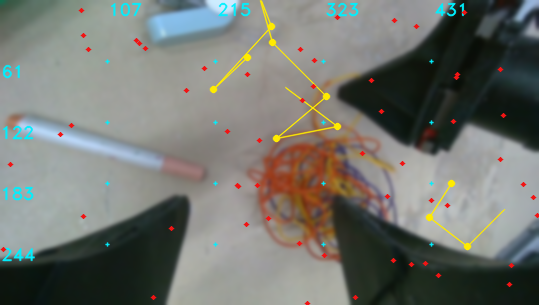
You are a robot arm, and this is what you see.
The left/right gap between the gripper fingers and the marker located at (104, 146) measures 11 centimetres left.
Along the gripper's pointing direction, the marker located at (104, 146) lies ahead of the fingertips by 5 centimetres.
